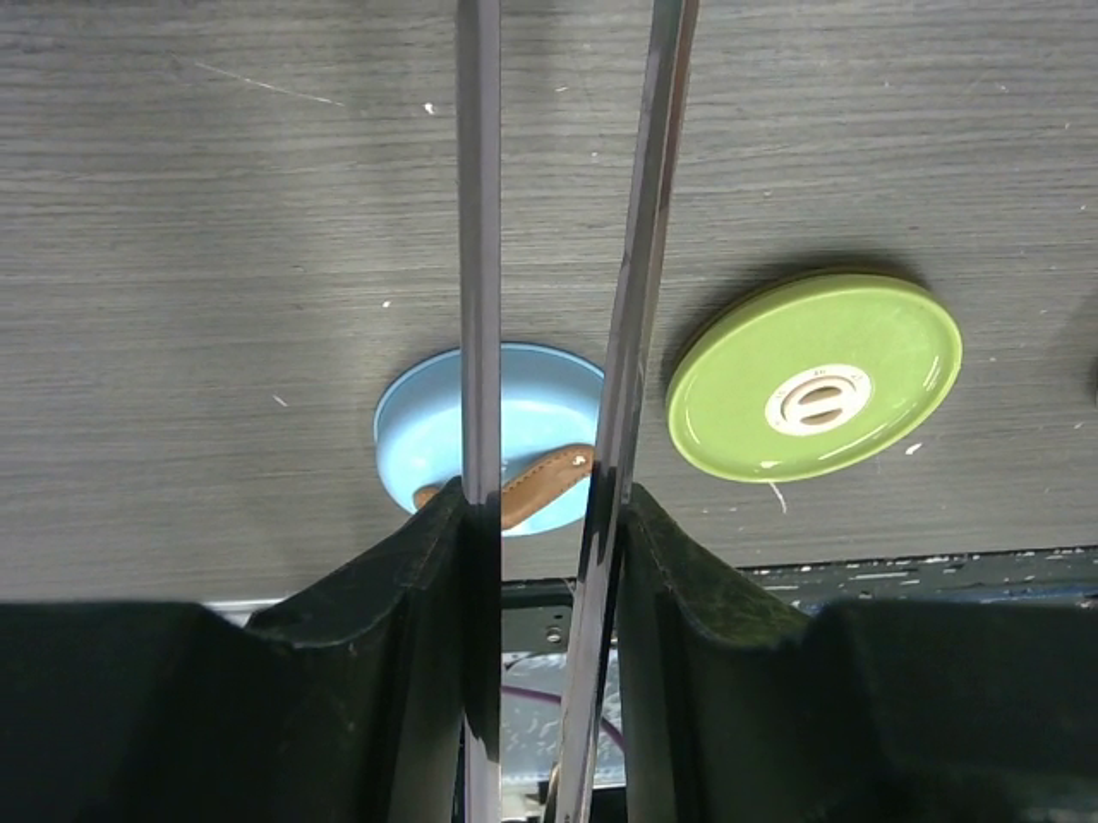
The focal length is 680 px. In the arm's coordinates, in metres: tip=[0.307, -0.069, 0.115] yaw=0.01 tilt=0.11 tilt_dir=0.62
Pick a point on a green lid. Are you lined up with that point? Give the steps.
Green lid: at (820, 369)
Spot straight below the gripper: (516, 237)
Gap right in the picture ≈ 0.117 m
Gap up in the picture ≈ -0.058 m
Picture right, in the arm's axes = (cos(yaw), sin(yaw)) = (cos(0.01), sin(0.01)) = (1.000, 0.010)
Picture up, in the arm's axes = (-sin(yaw), cos(yaw)) = (-0.010, 1.000)
Move = gap right · picture right + gap up · picture up = 0.117 · (1.000, 0.010) + (-0.058) · (-0.010, 1.000) = (0.118, -0.057) m
Goal = tip + move = (0.307, -0.069) + (0.118, -0.057) = (0.425, -0.126) m
Distance to move = √(0.118² + (-0.057)²) = 0.131 m
Lined up (within 0.02 m)? 0.131 ≥ 0.02, so no
